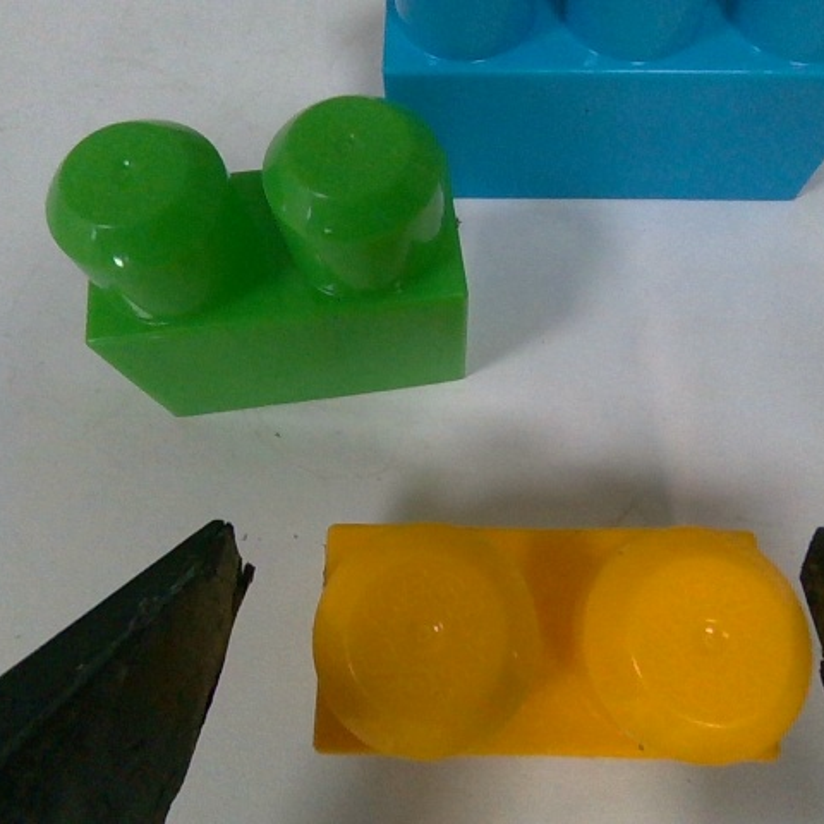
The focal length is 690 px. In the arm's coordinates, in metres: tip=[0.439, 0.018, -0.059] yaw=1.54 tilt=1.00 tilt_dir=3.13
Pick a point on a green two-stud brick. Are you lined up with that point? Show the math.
Green two-stud brick: pixel (273, 258)
Spot straight below the gripper: (519, 546)
Gap right in the image ~ -0.038 m
Gap up in the image ~ 0.044 m
Image right, in the arm's axes = (cos(yaw), sin(yaw)) = (cos(1.54), sin(1.54)) = (0.031, 1.000)
Image up, in the arm's axes = (-sin(yaw), cos(yaw)) = (-1.000, 0.031)
Move = gap right * image right + gap up * image up = -0.038 * (0.031, 1.000) + 0.044 * (-1.000, 0.031) = (-0.045, -0.037) m
New position = tip + move = (0.439, 0.018) + (-0.045, -0.037) = (0.394, -0.019) m
Distance to move = sqrt((-0.045)**2 + (-0.037)**2) = 0.058 m
Lined up (within 0.02 m)? 0.058 >= 0.02, so no
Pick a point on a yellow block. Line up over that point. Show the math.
Yellow block: pixel (555, 646)
Spot straight below the gripper: (519, 546)
Gap right in the image ~ 0.004 m
Gap up in the image ~ -0.015 m
Image right, in the arm's axes = (cos(yaw), sin(yaw)) = (cos(1.54), sin(1.54)) = (0.031, 1.000)
Image up, in the arm's axes = (-sin(yaw), cos(yaw)) = (-1.000, 0.031)
Move = gap right * image right + gap up * image up = 0.004 * (0.031, 1.000) + (-0.015) * (-1.000, 0.031) = (0.015, 0.004) m
New position = tip + move = (0.439, 0.018) + (0.015, 0.004) = (0.454, 0.022) m
Distance to move = sqrt(0.015**2 + 0.004**2) = 0.016 m
Lined up before moving (within 0.02 m)? 0.016 < 0.02, so yes
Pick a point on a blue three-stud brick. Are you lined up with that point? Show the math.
Blue three-stud brick: pixel (639, 86)
Spot straight below the gripper: (519, 546)
Gap right in the image ~ 0.026 m
Gap up in the image ~ 0.088 m
Image right, in the arm's axes = (cos(yaw), sin(yaw)) = (cos(1.54), sin(1.54)) = (0.031, 1.000)
Image up, in the arm's axes = (-sin(yaw), cos(yaw)) = (-1.000, 0.031)
Move = gap right * image right + gap up * image up = 0.026 * (0.031, 1.000) + 0.088 * (-1.000, 0.031) = (-0.087, 0.029) m
New position = tip + move = (0.439, 0.018) + (-0.087, 0.029) = (0.352, 0.047) m
Distance to move = sqrt((-0.087)**2 + 0.029**2) = 0.092 m
Lined up (within 0.02 m)? 0.092 >= 0.02, so no
